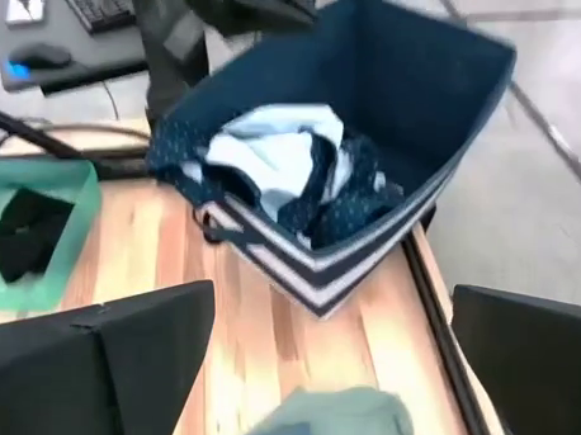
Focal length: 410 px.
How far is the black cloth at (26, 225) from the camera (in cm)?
67.7
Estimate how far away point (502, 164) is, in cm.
204.7
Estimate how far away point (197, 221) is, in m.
0.705
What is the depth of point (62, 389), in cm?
5.3
